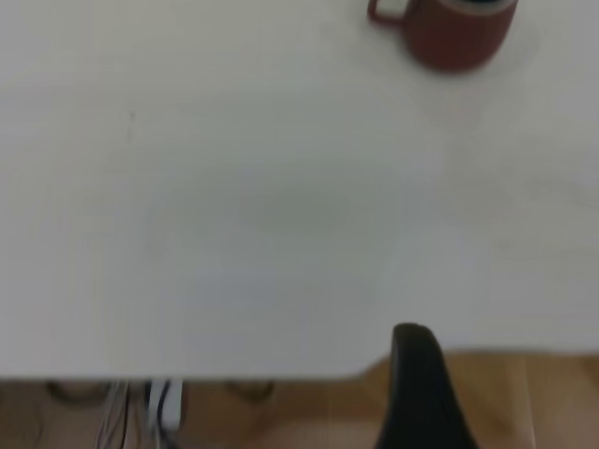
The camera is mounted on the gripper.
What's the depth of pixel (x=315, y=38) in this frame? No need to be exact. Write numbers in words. Twenty-three inches.
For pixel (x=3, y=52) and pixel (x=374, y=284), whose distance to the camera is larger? Pixel (x=3, y=52).
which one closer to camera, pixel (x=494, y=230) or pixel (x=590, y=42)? Pixel (x=494, y=230).
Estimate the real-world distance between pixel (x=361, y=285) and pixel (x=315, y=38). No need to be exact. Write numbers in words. Ten inches.
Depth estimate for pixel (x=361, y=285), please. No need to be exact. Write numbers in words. Nineteen inches.
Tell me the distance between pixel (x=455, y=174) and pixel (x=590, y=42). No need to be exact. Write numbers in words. Eight inches.
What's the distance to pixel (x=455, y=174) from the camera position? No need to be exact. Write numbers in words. Twenty inches.
